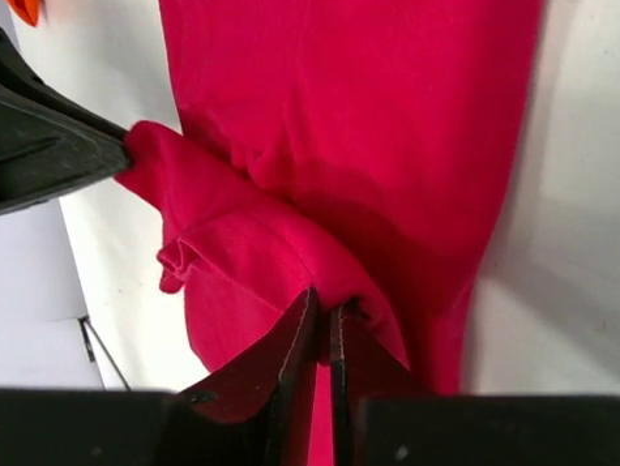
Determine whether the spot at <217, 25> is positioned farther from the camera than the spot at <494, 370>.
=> yes
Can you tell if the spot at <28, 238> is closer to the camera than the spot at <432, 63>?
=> no
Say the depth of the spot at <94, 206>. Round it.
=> roughly 59 centimeters
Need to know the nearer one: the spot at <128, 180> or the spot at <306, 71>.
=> the spot at <306, 71>
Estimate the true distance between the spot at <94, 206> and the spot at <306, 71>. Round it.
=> roughly 47 centimeters
